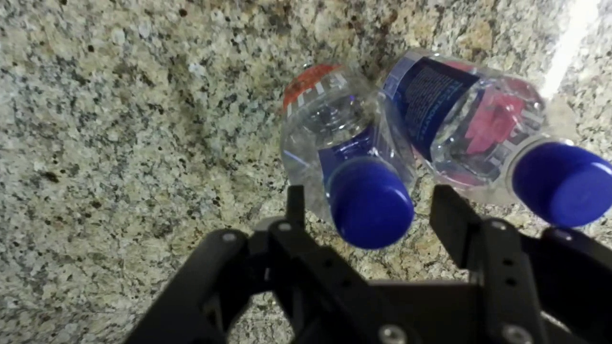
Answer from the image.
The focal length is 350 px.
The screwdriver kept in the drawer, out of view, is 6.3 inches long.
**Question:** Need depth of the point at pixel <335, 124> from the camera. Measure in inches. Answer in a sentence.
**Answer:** Looking through the camera, the point at pixel <335, 124> is about 6.7 inches away.

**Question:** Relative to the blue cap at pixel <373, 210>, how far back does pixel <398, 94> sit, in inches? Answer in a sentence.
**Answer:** Along the optical axis, pixel <398, 94> is offset behind the blue cap at pixel <373, 210> by 4.3 inches.

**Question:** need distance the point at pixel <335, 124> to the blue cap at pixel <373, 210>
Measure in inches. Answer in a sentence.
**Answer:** From the point at pixel <335, 124> to the blue cap at pixel <373, 210> it is 2.3 inches.

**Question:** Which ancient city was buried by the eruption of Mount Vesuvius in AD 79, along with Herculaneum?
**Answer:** Pompeii was buried by that eruption.

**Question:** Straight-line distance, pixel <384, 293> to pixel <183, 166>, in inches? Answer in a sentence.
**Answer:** In the real scene, pixel <384, 293> and pixel <183, 166> are separated by 10.0 inches, point to point.

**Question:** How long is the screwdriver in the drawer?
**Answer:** The screwdriver is 6.3 inches long.

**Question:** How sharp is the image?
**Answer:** Somewhat soft and slightly blurry.

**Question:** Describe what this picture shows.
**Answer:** A black gripper reaches toward two clear bottles with blue caps on a speckled stone surface.

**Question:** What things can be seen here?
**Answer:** There are two clear bottles with blue caps, a black gripper and a speckled stone surface.

